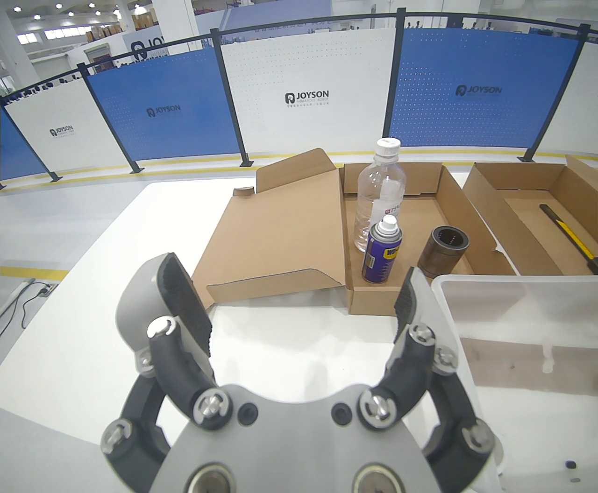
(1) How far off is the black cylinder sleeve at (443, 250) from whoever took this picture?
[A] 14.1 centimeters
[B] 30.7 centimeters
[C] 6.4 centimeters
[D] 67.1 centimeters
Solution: B
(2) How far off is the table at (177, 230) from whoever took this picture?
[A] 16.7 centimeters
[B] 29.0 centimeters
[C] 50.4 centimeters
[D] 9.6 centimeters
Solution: C
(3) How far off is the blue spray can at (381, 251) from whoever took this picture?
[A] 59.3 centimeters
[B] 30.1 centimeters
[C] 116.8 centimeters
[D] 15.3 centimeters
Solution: B
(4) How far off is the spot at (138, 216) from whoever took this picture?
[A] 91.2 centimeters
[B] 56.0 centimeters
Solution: B
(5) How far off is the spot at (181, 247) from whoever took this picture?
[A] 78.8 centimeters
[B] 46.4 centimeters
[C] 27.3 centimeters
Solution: B
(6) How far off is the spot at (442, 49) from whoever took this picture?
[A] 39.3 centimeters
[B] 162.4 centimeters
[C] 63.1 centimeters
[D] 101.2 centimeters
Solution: B
